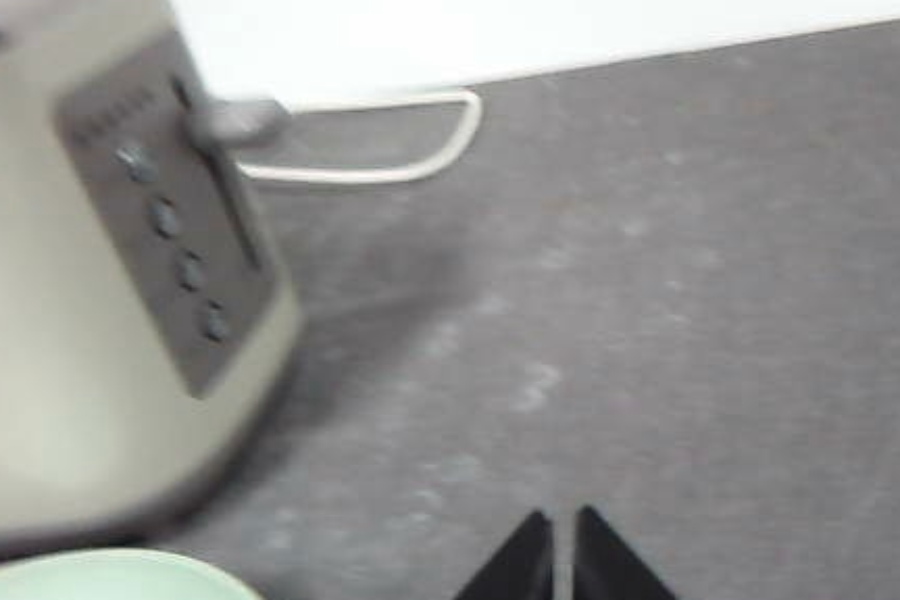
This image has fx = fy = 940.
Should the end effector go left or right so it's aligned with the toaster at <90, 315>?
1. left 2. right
1. left
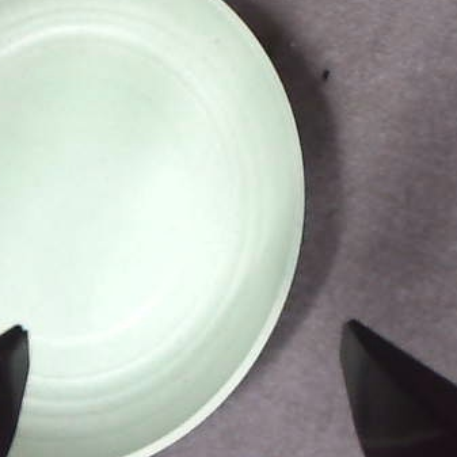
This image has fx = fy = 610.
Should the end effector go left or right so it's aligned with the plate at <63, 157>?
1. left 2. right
1. left
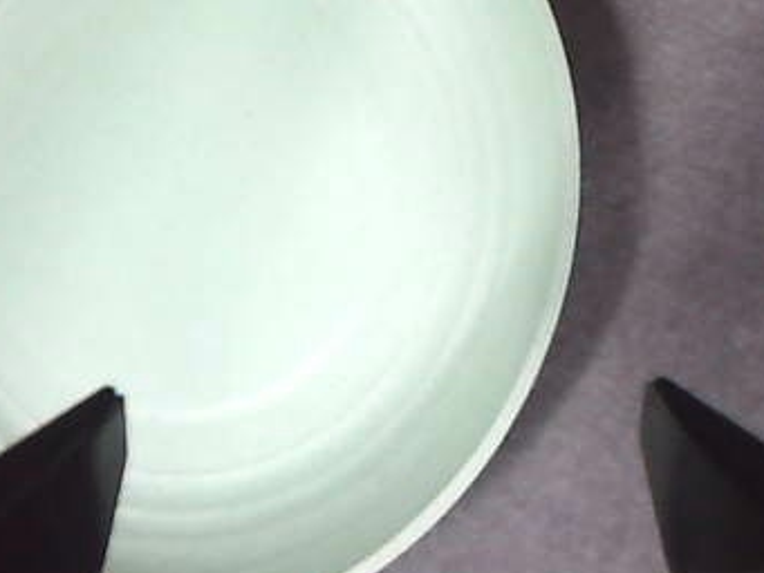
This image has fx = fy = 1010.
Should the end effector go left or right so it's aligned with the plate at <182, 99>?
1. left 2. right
1. left
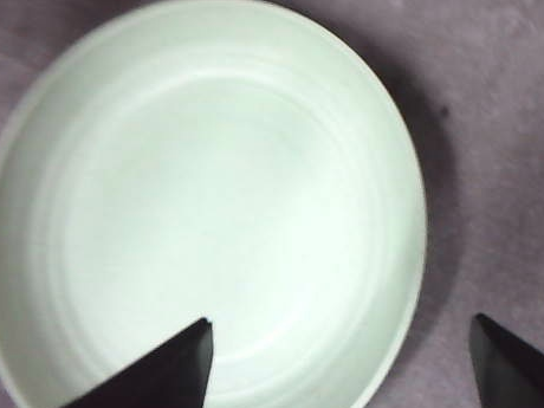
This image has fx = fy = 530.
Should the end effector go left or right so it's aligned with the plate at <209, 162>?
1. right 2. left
2. left
